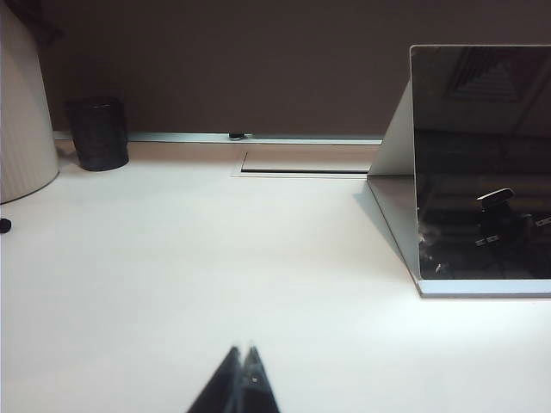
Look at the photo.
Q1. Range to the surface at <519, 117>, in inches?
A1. ~15.4 in.

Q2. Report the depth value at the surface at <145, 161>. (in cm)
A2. ~64.8 cm.

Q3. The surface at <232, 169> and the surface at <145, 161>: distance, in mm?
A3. ~151 mm.

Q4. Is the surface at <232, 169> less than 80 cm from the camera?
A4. Yes.

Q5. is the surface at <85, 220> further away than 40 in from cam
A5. No.

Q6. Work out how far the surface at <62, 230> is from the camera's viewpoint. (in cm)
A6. ~45.5 cm.

